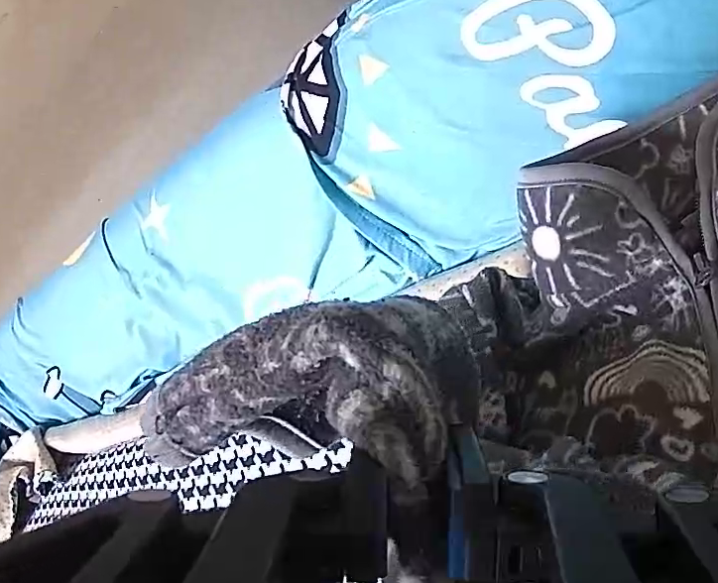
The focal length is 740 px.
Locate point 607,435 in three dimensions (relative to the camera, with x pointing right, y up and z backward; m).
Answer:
(0.100, -0.059, -0.284)

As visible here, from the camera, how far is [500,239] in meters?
0.450

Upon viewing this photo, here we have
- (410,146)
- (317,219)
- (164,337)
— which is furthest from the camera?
(164,337)

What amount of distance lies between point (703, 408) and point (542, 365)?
0.089 metres

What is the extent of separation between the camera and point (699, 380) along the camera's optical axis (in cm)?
27.7

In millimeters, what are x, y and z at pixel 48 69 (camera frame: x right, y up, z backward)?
(-685, 476, -1465)

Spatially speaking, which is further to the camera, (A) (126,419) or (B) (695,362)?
(A) (126,419)

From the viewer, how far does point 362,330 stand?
0.435 feet

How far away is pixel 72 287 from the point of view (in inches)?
28.23

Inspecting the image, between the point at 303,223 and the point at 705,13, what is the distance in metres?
0.305

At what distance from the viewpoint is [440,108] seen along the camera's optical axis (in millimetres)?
427

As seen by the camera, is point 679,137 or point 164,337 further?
point 164,337

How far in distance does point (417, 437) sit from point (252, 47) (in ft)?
5.774

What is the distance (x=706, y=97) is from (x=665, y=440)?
160 millimetres

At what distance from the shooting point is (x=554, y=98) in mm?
390

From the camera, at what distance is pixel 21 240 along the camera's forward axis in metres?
1.407

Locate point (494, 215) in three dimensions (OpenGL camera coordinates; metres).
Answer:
(0.082, 0.046, -0.444)

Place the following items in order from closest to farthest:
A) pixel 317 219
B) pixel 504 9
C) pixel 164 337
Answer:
pixel 504 9
pixel 317 219
pixel 164 337

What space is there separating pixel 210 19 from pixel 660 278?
1614 millimetres

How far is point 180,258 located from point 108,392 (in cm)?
24.4

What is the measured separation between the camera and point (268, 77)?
1759mm

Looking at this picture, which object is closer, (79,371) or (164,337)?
(164,337)

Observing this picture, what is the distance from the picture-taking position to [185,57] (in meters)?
1.651
